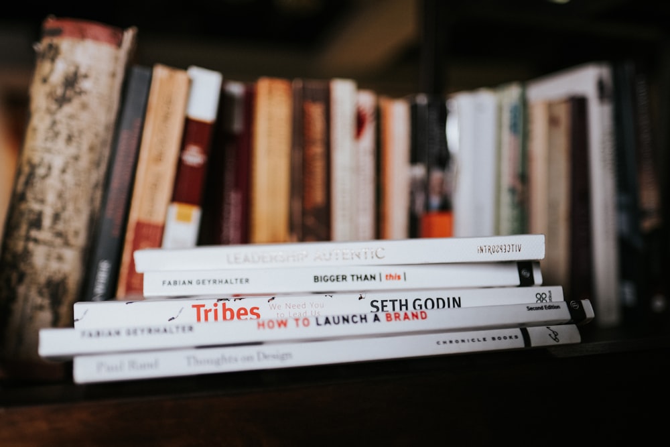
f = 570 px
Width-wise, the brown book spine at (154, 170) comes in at 2.9 cm.
